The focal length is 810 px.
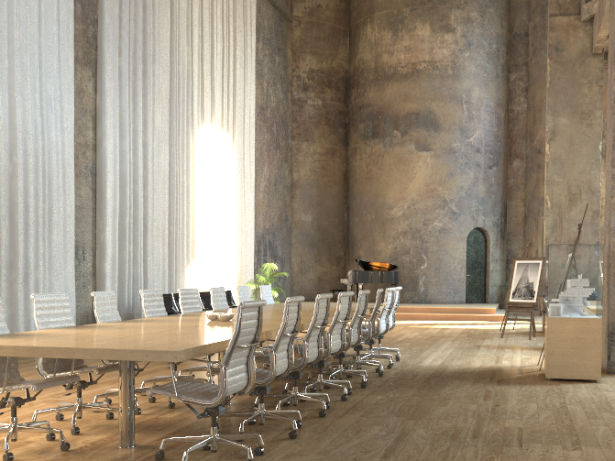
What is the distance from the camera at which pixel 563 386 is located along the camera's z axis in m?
8.47

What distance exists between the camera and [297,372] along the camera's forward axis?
678 cm

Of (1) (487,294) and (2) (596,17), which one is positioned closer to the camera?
(2) (596,17)

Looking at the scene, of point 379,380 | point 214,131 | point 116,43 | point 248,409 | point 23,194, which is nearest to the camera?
point 248,409

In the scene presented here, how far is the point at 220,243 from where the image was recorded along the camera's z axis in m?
18.6

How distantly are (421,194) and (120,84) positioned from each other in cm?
1156

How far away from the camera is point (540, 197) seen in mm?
23891

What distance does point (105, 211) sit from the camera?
13638mm

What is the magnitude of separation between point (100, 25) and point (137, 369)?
8.43m

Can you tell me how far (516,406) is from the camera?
23.4ft

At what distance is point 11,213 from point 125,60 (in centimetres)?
431

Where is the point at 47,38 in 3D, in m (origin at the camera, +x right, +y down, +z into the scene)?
(-3.77, -2.76, 12.18)

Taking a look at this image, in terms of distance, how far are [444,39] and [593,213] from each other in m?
9.35

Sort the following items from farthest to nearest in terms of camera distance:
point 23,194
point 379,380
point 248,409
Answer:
point 23,194, point 379,380, point 248,409

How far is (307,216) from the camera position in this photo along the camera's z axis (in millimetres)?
25122

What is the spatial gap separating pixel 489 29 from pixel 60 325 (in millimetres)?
20620

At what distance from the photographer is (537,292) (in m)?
14.8

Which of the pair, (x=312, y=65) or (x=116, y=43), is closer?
(x=116, y=43)

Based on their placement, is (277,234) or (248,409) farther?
(277,234)

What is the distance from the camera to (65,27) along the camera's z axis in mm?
12620

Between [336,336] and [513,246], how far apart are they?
18223 millimetres

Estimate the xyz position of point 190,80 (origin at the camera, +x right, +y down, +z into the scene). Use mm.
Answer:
(-2406, -3067, 17077)

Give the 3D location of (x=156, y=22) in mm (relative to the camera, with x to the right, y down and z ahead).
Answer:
(-2824, -3869, 15676)
